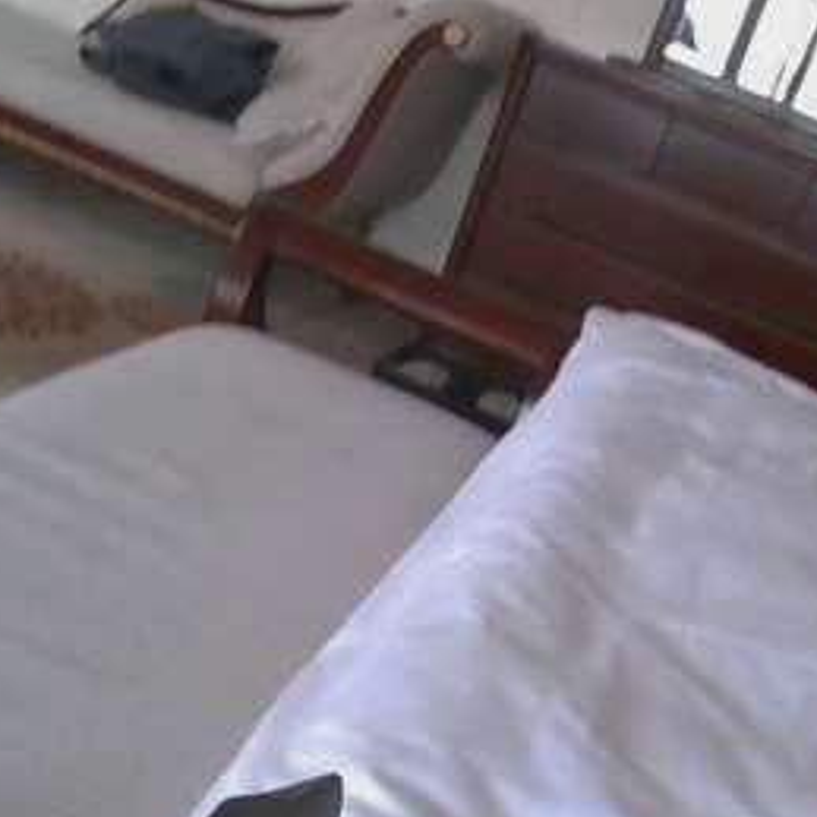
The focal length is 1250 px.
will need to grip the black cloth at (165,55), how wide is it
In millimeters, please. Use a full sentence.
Side to side, the width of the black cloth at (165,55) is about 252 mm.
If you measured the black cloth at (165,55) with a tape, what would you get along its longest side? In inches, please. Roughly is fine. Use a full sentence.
The object referred to as the black cloth at (165,55) is roughly 16 in long.
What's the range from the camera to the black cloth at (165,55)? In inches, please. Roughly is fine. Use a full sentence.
The camera is separated from the black cloth at (165,55) by 116 in.
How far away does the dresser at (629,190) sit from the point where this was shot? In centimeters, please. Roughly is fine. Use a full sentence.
The camera is separated from the dresser at (629,190) by 297 cm.
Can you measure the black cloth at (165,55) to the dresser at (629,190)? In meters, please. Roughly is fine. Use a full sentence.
The direct distance between the black cloth at (165,55) and the dresser at (629,190) works out to 1.15 m.
